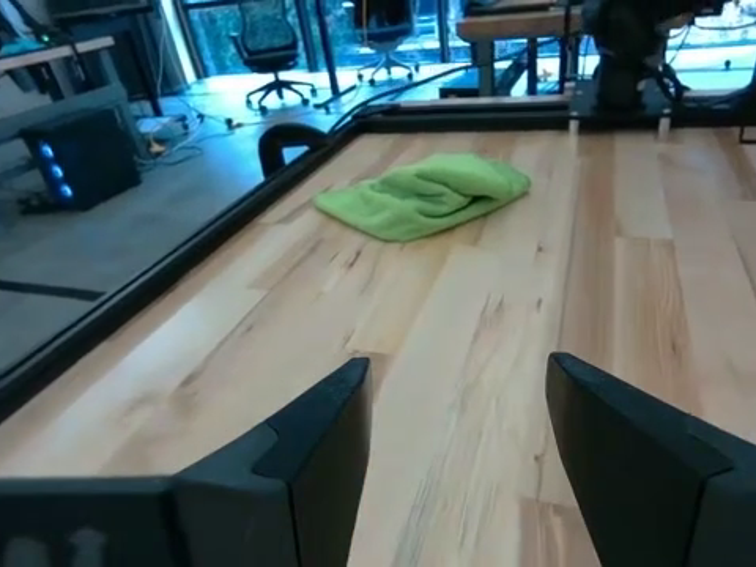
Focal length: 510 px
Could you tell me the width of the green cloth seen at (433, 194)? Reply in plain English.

I'd say 6.4cm.

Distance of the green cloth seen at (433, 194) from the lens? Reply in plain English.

It's about 45.5cm away.

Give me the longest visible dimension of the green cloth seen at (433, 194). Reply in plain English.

Roughly 17.3cm.

